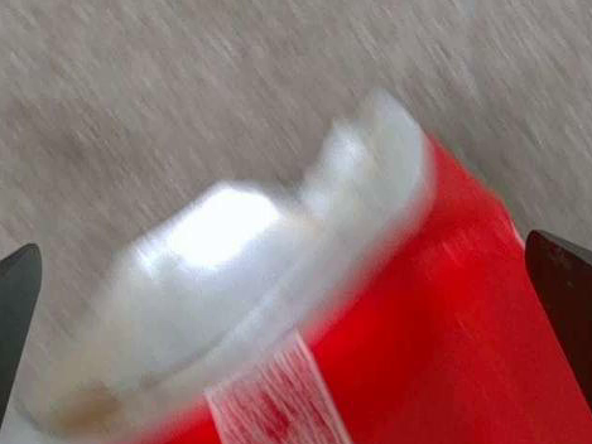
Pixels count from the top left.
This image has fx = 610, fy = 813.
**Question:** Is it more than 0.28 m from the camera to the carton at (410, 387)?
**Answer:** No.

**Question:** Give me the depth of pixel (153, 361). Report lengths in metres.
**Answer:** 0.151 m.

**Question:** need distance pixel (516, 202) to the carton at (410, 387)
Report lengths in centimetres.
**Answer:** 6.6 cm.

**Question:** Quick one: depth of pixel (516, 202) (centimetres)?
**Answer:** 19.0 cm.

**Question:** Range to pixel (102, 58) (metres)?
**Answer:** 0.211 m.

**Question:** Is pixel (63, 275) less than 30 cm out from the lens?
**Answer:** Yes.

